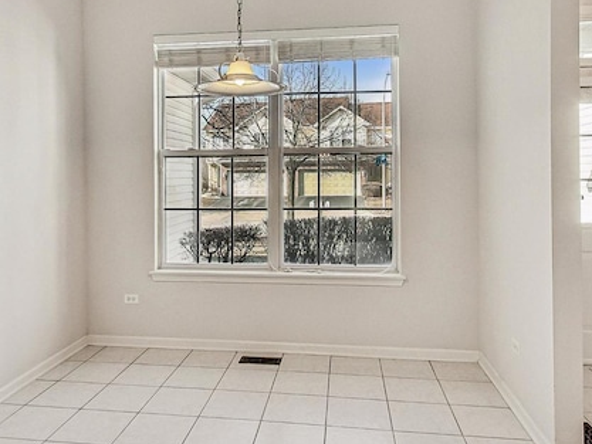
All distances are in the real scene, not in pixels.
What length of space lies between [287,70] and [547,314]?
2.58 meters

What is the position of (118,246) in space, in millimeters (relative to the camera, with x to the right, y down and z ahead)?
(-1488, 203, 4275)

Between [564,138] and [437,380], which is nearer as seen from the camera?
[564,138]

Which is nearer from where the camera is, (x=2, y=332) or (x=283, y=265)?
(x=2, y=332)

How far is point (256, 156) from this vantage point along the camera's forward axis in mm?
4296

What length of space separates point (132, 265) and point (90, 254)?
38cm

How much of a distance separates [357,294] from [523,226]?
1.46 metres

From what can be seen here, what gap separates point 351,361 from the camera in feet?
13.5

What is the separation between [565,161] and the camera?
2619 millimetres

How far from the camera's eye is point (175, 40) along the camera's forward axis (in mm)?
4156

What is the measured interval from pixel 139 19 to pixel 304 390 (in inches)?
124

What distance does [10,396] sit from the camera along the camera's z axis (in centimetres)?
321

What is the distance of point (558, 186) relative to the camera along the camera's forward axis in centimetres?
263

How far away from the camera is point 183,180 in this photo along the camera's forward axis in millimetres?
4347

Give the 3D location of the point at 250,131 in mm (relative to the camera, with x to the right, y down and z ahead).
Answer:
(-380, -751, 4285)

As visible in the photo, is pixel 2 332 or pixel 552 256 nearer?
pixel 552 256

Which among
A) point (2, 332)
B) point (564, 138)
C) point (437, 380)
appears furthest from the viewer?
point (437, 380)

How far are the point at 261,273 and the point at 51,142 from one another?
1.90 m

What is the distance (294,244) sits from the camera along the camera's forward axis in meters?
4.32

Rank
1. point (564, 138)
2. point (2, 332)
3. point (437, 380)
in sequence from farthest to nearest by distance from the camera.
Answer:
point (437, 380)
point (2, 332)
point (564, 138)

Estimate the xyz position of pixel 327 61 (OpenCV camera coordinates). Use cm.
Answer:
(24, -129, 420)

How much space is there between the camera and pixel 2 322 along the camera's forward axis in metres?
3.14

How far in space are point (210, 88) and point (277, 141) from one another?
5.15ft
